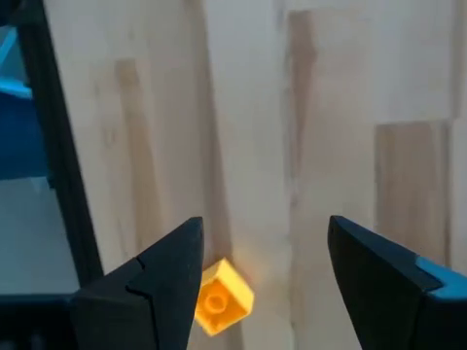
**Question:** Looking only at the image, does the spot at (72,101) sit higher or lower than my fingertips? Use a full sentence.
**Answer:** The spot at (72,101) is higher in the image.

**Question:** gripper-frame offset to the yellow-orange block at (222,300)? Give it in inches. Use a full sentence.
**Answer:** Measured from the fingertips in the gripper's own frame, the yellow-orange block at (222,300) lies 0.8in left, 3.2in down and 2.2in forward.

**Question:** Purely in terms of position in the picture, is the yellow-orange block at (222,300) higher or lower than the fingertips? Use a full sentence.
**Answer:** The yellow-orange block at (222,300) is lower in the picture.

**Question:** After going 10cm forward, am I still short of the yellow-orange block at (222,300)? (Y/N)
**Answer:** N.

